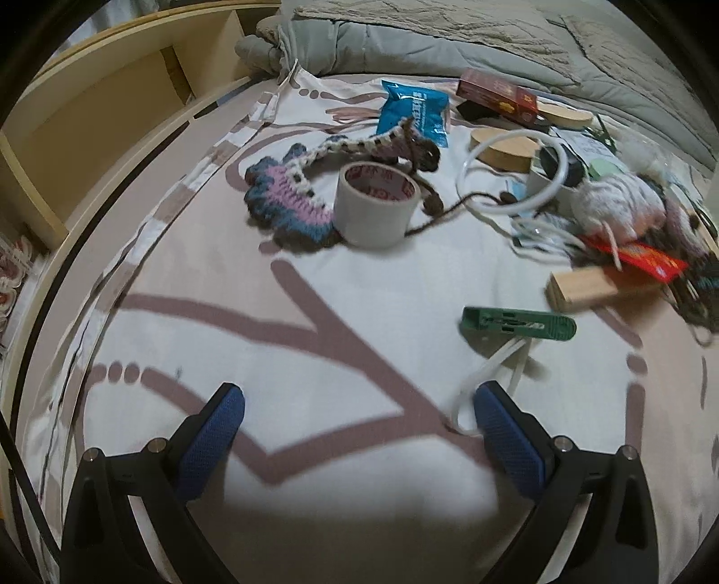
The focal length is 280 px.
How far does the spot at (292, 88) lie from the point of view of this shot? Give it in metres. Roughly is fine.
0.25 metres
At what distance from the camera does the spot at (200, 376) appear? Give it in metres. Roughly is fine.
0.10 metres
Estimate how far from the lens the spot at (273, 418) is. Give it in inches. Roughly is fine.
4 inches
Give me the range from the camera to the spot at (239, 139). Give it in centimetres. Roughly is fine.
21 centimetres
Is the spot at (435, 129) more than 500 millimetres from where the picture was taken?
No
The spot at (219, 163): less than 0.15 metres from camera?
No
